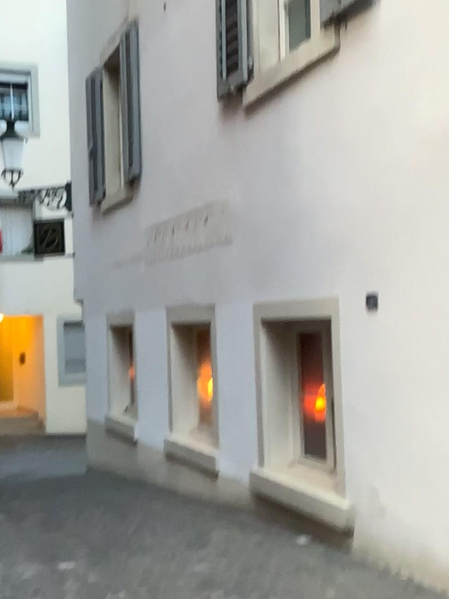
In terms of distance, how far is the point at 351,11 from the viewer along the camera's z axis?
4.85 metres

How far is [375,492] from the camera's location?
4.69 m

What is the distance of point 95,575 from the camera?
15.3ft

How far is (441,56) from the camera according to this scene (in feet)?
13.4

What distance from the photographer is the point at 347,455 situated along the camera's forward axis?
5000 millimetres

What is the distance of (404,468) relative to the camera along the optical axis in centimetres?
442

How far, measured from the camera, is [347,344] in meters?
4.98

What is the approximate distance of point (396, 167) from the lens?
14.6ft
